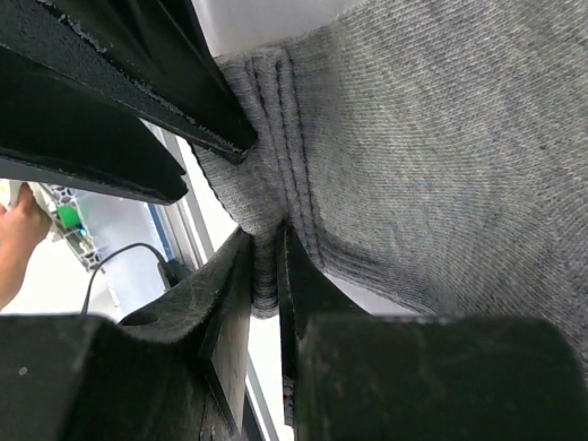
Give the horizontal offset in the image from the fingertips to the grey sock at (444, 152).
4.0 centimetres right
